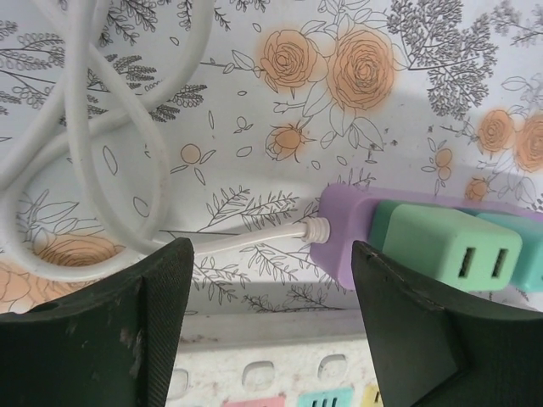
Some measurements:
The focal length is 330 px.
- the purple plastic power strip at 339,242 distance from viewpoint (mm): 161
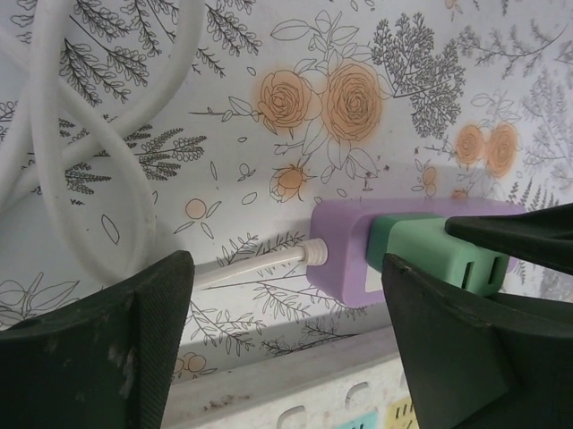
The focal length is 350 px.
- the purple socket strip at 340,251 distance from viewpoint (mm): 167
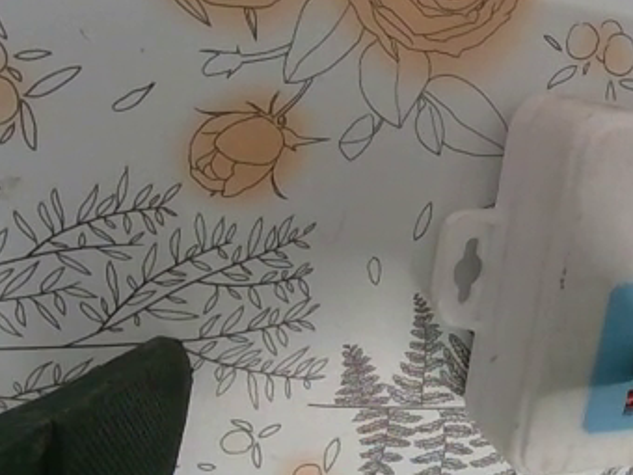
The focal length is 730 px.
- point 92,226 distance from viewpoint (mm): 147
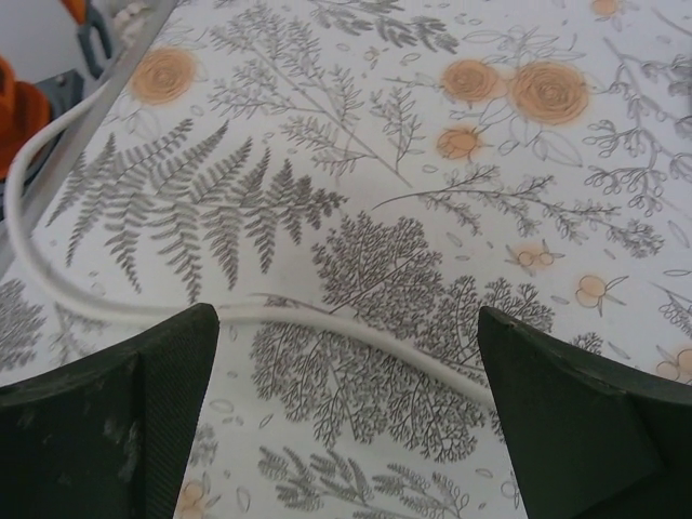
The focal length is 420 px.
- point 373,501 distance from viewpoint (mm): 171
